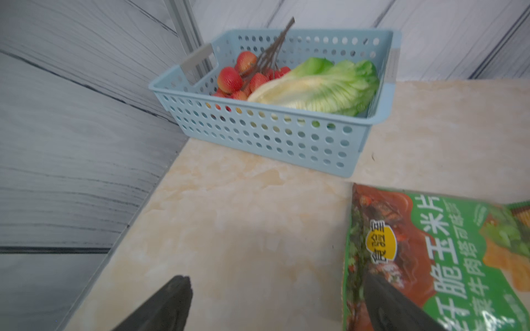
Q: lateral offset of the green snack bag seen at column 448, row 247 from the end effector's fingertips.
12.5 cm to the right.
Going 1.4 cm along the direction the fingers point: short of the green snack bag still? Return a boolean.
True
